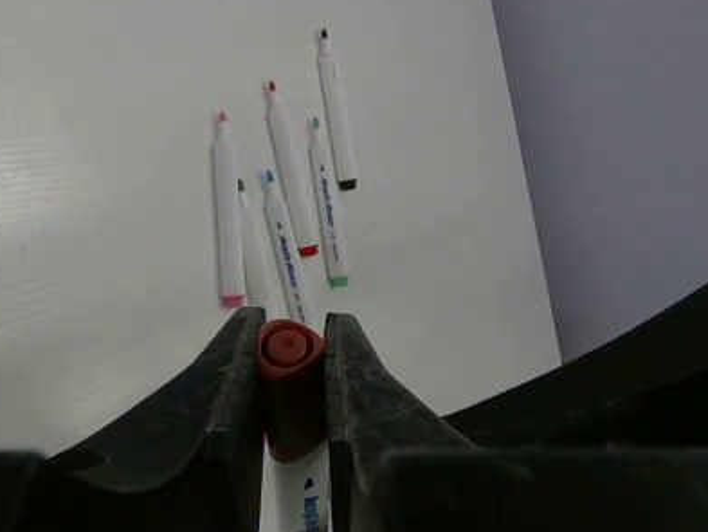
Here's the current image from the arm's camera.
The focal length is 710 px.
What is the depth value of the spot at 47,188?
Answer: 31.2 cm.
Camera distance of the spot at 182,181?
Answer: 37.5 cm.
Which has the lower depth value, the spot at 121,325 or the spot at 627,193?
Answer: The spot at 121,325.
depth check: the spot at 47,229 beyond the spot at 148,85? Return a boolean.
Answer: False
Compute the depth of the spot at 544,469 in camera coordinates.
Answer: 3.4 cm.
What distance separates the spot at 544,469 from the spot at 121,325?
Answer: 32.8 cm.
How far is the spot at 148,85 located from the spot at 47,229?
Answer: 9.9 cm.
